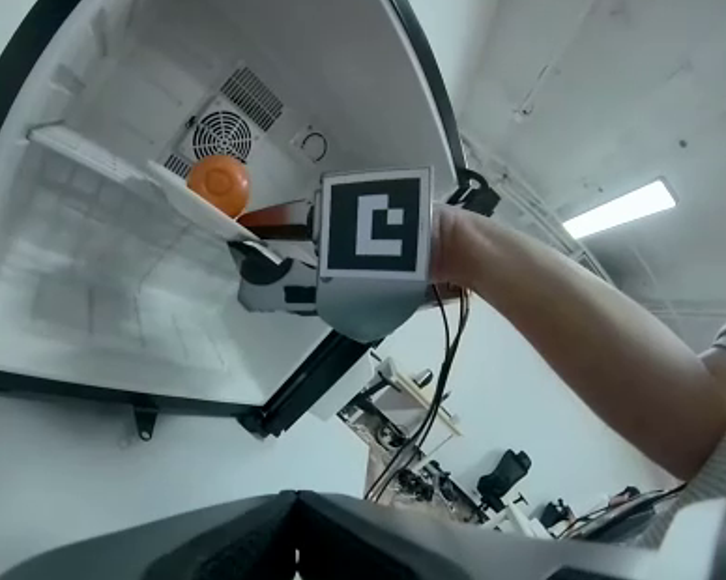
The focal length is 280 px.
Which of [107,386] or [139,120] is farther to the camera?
[139,120]

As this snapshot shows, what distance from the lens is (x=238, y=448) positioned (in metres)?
0.321

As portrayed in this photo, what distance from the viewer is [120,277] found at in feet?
1.031

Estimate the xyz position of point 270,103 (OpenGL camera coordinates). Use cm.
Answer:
(-11.4, 26.8, -36.3)

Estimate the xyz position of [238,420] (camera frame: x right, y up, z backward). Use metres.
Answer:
(-0.184, -0.195, -0.365)

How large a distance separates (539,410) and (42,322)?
445.9cm

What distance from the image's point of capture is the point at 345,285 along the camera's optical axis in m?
0.137

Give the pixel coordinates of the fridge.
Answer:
(143, 75)

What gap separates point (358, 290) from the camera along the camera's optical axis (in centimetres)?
13.6

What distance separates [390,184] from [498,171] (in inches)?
141.68

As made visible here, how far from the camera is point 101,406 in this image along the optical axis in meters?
0.197

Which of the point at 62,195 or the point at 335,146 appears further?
the point at 335,146

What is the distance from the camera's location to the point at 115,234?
0.948ft

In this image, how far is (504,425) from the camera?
3.356m

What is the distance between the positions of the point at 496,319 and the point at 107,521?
13.138ft

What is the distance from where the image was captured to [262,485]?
0.297 meters

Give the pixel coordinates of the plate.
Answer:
(214, 195)

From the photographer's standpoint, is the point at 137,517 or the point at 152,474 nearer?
the point at 137,517

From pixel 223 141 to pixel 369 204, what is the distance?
0.315 metres
